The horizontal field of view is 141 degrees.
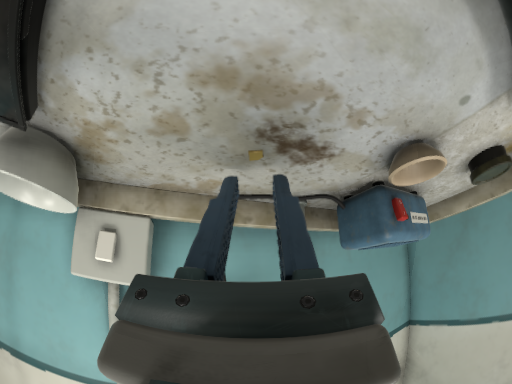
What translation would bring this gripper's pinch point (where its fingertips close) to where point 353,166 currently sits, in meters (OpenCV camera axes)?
(0.096, -0.019, 0.019)

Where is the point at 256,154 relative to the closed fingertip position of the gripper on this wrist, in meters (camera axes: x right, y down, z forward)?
(0.001, -0.024, -0.002)

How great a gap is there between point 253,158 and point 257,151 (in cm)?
1.1

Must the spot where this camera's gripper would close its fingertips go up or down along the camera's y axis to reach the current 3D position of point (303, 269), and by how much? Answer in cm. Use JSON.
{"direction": "down", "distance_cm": 3.6}

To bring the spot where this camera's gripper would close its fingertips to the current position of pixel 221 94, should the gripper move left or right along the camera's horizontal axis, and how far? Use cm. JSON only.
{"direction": "left", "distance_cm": 1.9}

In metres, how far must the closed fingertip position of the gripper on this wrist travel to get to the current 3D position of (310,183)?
0.085

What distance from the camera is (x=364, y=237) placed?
0.213 meters

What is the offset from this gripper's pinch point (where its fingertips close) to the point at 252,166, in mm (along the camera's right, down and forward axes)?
(-3, -17, 21)

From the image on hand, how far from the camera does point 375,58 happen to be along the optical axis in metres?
0.077

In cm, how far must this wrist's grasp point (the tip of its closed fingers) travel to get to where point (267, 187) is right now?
7.1

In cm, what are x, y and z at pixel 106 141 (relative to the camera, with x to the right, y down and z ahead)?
(-12.3, -4.2, 13.8)

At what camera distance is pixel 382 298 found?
1.206 ft

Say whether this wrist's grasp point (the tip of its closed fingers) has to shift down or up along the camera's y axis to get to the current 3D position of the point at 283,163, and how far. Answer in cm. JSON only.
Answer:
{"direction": "up", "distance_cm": 1.9}

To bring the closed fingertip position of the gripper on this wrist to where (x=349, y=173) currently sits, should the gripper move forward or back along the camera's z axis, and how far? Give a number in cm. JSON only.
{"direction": "forward", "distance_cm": 3.4}

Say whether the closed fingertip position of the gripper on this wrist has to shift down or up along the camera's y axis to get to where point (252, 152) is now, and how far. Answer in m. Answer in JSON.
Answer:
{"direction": "up", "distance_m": 0.025}

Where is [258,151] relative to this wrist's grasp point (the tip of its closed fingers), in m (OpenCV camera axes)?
(0.002, -0.026, -0.005)

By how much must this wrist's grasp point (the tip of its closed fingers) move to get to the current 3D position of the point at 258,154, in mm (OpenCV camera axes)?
(2, -24, -2)

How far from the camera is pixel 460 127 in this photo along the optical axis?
4.32 inches
